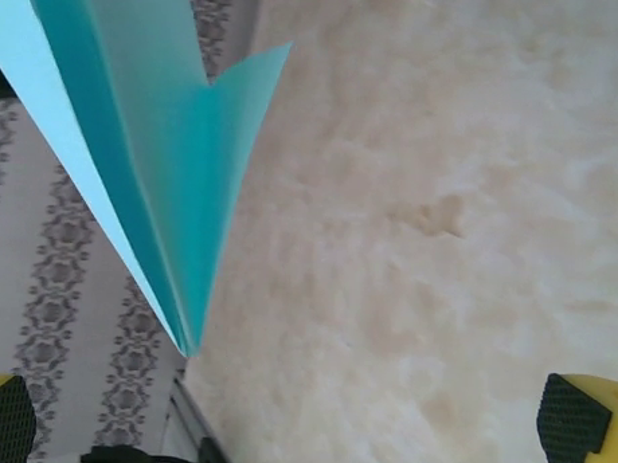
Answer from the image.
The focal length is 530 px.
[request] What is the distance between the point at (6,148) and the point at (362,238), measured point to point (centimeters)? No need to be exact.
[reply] 57 centimeters.
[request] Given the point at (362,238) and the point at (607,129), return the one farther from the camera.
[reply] The point at (362,238).
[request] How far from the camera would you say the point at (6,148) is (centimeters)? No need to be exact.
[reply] 72 centimeters.
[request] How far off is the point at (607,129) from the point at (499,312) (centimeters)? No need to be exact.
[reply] 10 centimeters.
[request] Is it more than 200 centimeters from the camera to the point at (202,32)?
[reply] No.
